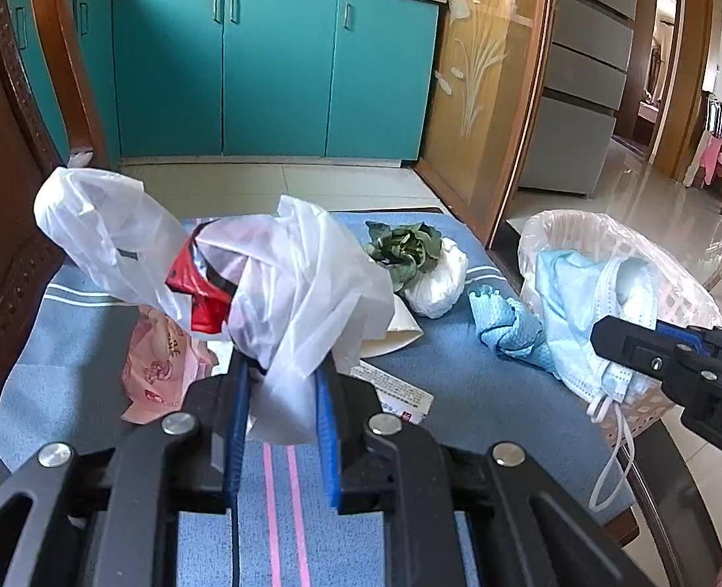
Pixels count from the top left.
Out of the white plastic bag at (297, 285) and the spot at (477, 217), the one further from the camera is the spot at (477, 217).
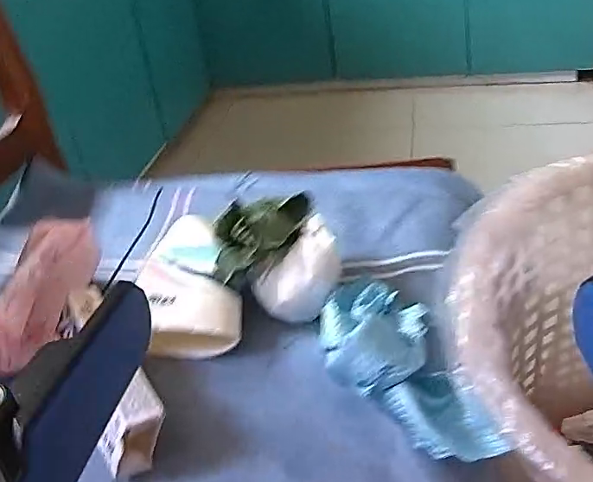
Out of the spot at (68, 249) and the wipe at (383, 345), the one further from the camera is the spot at (68, 249).
